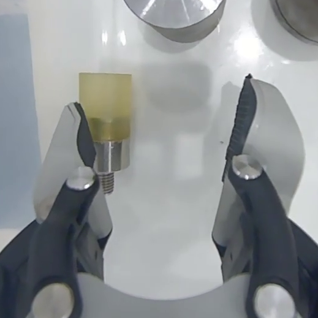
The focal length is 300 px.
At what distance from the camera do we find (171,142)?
15.1 cm

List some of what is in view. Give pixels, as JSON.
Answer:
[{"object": "amber-capped stud", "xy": [108, 119]}]

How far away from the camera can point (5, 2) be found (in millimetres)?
144

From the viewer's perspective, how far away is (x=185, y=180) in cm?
15.6

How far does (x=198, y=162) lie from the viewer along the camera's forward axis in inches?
5.96

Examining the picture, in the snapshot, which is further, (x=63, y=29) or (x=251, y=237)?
(x=63, y=29)

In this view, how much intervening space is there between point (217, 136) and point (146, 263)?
0.083 metres

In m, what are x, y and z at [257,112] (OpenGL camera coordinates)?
(0.033, 0.016, -0.096)

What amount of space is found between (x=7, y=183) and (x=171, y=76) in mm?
114

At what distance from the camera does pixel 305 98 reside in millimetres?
132

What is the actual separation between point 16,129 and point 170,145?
3.38 inches

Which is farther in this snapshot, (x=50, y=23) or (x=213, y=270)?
(x=213, y=270)

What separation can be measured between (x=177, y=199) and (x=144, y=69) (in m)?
0.070

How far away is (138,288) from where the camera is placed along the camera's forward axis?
18.1cm

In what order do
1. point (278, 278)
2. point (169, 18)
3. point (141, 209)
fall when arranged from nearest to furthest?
point (278, 278), point (169, 18), point (141, 209)

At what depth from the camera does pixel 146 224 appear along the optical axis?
167 mm

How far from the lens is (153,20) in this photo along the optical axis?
0.088m

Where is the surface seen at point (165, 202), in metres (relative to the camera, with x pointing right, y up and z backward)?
(0.003, -0.023, -0.161)
